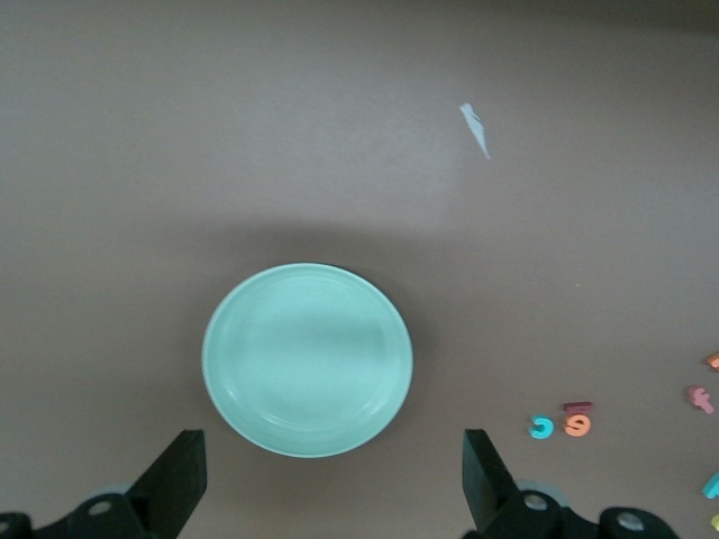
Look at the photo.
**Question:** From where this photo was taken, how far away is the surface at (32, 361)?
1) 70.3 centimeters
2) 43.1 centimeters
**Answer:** 2

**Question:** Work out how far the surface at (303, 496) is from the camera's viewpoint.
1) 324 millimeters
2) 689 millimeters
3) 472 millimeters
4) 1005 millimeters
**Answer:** 3

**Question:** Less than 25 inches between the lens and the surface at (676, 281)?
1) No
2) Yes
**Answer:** 2

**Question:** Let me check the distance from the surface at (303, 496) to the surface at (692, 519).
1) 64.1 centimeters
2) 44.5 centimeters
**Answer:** 2

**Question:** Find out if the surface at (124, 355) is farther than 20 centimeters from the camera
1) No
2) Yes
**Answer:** 2

